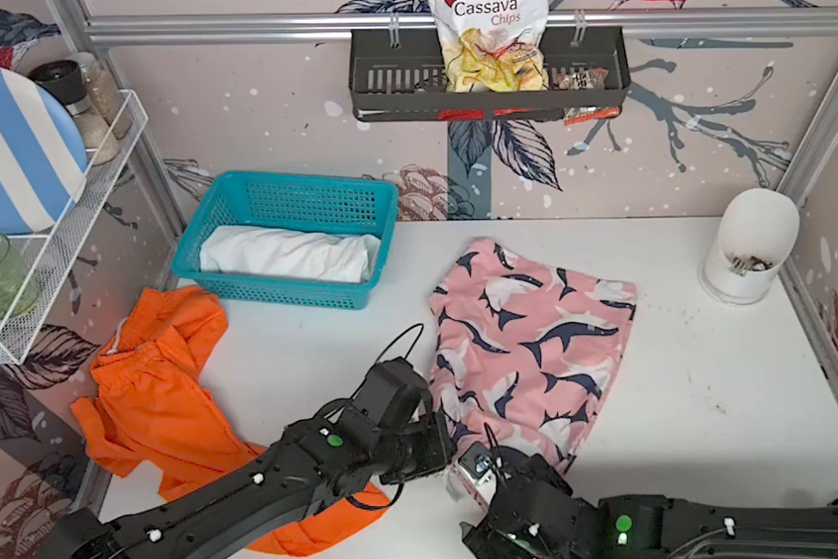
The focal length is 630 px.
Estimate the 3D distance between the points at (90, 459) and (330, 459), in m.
0.582
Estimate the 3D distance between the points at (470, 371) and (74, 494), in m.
0.623
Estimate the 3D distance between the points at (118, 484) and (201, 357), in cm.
22.4
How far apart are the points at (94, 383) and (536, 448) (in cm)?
68.3
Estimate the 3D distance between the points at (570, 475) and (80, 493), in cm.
74.2
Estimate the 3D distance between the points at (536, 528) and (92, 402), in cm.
74.5
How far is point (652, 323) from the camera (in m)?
1.091
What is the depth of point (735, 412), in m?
0.971
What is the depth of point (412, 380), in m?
0.677
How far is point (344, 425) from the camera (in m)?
0.661
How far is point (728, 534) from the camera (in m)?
0.515
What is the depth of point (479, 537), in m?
0.705
